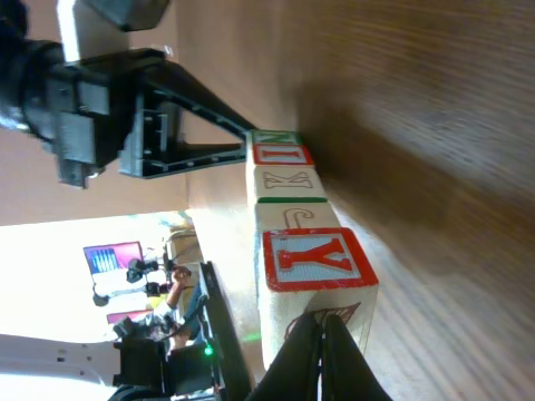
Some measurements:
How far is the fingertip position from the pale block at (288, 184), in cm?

7.4 cm

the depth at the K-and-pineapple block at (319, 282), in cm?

9.4 cm

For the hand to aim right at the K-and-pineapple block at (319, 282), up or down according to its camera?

up

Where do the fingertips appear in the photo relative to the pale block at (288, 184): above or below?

below

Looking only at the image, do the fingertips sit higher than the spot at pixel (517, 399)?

yes

